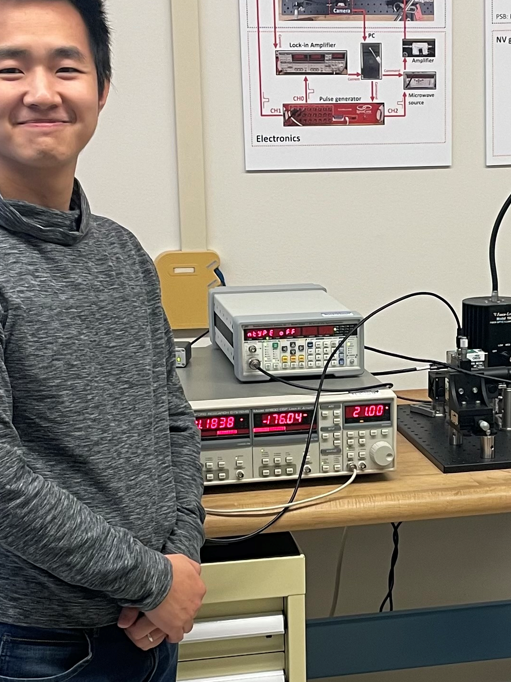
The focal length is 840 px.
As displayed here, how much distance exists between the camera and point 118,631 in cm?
99

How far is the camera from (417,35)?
1986 millimetres

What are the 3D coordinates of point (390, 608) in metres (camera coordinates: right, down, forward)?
(0.34, 0.68, 2.18)

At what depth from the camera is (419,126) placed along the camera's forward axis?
2016 mm

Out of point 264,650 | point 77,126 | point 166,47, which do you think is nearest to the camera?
point 77,126

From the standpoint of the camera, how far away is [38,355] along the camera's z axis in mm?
889

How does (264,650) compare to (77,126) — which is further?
(264,650)

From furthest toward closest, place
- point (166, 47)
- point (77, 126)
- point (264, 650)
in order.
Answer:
point (166, 47) > point (264, 650) > point (77, 126)

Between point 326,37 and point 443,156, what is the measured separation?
15.6 inches

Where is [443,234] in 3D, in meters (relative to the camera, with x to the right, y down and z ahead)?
(0.46, -0.26, 2.08)

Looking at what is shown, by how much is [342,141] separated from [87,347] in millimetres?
1218

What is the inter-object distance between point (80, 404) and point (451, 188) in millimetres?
1394

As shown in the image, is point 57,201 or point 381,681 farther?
point 381,681

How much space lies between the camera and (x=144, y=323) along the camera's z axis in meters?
1.04

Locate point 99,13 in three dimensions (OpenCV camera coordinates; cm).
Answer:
(-19, -39, 99)

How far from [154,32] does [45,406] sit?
48.1 inches

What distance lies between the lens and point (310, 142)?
1963mm

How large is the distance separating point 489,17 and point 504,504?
48.5 inches

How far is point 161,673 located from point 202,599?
106 millimetres

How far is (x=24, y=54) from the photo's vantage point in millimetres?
906

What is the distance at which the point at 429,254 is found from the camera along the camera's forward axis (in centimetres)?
208

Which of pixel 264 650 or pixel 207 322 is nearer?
pixel 264 650

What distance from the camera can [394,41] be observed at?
1.97 meters
